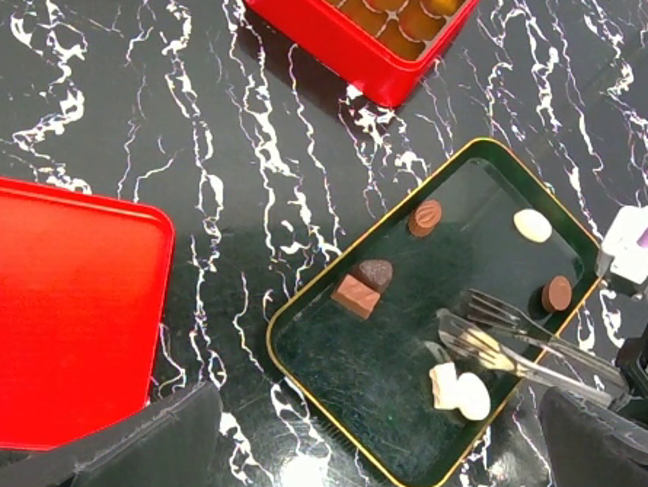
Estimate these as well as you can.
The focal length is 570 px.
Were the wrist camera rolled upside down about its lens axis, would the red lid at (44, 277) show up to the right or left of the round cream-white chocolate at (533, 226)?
right
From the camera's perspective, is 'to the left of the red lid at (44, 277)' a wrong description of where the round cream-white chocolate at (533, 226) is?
yes
